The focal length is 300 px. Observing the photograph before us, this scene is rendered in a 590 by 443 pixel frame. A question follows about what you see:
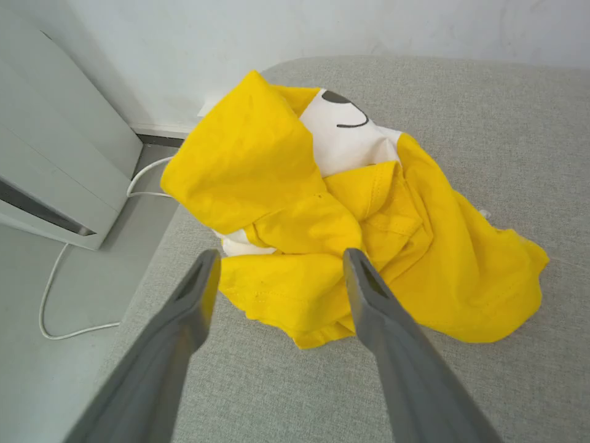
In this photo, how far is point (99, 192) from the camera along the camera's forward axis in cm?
72.9

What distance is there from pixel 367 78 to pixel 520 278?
0.252 meters

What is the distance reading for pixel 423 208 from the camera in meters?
0.201

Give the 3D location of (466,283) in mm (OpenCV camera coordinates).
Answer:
(98, 35, 176)

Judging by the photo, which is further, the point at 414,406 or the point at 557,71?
the point at 557,71

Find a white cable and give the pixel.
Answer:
(41,310)

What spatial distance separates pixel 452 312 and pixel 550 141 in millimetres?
178

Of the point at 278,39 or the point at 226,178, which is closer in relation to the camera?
the point at 226,178

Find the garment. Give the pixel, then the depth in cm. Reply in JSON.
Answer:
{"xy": [246, 153], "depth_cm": 16.9}

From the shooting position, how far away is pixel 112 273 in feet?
2.438

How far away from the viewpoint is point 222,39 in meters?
0.541

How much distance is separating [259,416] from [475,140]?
26.3cm

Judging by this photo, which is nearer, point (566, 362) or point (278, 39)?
point (566, 362)

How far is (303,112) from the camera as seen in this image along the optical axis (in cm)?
21.8

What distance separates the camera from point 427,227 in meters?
0.196

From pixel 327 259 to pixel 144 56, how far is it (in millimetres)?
683

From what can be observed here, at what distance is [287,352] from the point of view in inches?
7.96

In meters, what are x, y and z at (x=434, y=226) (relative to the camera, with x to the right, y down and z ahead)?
(0.089, 0.003, 0.196)

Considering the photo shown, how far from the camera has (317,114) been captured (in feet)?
0.711
